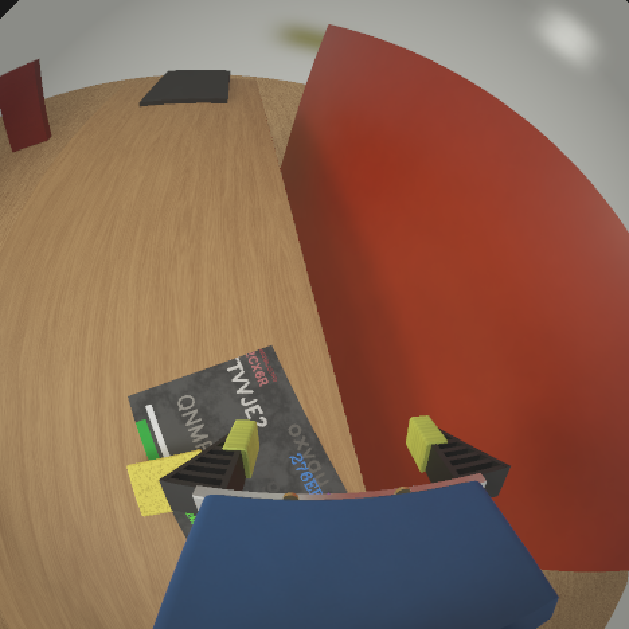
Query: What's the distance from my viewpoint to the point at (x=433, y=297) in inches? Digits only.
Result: 21.4
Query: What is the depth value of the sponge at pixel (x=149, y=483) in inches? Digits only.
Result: 9.1
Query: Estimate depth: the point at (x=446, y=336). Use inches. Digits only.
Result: 20.2
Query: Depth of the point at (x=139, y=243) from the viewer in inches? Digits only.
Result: 16.3
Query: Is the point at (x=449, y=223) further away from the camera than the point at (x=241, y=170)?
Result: no
